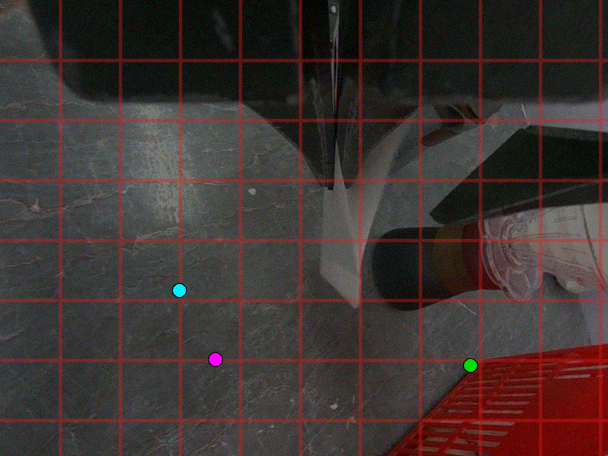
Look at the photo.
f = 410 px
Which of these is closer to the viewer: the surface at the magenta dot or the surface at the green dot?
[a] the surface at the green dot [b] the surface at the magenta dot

b

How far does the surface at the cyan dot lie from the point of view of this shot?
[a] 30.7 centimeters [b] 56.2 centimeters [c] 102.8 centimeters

a

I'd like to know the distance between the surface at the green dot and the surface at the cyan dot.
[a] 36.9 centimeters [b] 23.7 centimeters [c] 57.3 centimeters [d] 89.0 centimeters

a

